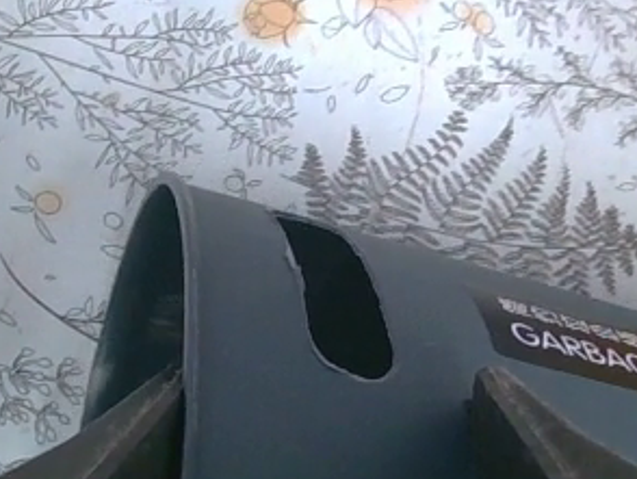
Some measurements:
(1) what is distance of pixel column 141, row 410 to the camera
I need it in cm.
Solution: Roughly 12.0 cm from the viewpoint.
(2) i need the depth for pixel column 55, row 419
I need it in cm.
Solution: I'd estimate 28.7 cm.
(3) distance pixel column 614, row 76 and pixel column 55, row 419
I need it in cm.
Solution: Best guess: 26.1 cm.
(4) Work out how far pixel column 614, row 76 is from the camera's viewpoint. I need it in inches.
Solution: 14.0 in, roughly.
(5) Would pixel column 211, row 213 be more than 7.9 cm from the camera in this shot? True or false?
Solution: true
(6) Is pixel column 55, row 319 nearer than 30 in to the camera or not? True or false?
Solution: true
